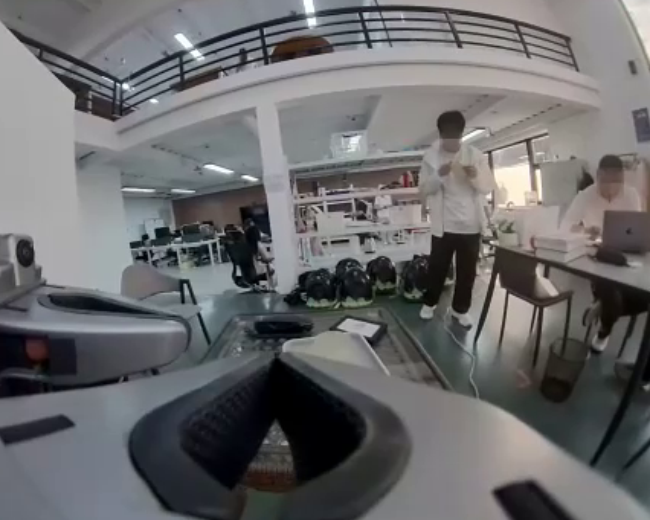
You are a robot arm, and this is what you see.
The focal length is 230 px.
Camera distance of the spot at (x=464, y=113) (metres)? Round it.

3.5

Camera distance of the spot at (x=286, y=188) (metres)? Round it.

2.5

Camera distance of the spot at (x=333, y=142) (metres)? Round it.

2.6

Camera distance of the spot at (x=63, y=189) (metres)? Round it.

0.8

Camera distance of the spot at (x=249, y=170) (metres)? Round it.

5.3

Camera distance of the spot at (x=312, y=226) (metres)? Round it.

2.8

